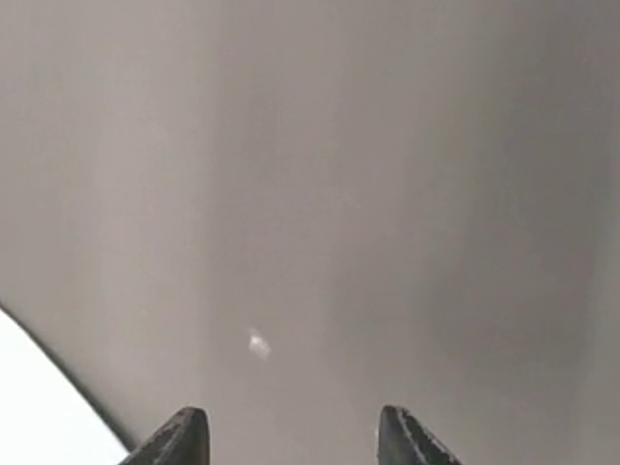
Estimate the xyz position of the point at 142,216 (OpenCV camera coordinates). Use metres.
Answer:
(-0.044, -0.004, 0.206)

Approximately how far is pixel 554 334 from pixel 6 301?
0.159 m

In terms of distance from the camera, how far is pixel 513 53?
0.531 feet

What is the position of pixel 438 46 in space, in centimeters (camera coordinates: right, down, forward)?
(2.7, -3.9, 16.8)

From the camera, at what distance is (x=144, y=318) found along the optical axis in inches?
8.26

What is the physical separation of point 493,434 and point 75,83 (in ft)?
0.460

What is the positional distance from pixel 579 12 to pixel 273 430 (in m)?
0.120

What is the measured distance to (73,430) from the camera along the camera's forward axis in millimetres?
225

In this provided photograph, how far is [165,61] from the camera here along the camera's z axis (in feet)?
0.648

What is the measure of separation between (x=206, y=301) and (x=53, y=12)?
3.42 inches

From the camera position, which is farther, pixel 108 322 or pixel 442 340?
pixel 108 322

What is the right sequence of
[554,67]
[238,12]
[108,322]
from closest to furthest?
[554,67], [238,12], [108,322]

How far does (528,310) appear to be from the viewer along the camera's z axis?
16.5cm

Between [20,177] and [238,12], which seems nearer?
[238,12]

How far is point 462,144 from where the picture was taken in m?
0.168

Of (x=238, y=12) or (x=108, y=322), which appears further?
(x=108, y=322)

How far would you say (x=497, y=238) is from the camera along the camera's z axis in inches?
6.57

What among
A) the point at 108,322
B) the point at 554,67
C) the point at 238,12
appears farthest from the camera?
the point at 108,322

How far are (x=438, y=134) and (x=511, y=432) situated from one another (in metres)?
0.068

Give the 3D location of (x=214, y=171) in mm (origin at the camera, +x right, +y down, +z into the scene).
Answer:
(-24, -15, 195)

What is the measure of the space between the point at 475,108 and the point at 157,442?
0.316 feet

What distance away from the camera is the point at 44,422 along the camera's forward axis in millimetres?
231

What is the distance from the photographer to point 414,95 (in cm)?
17.1
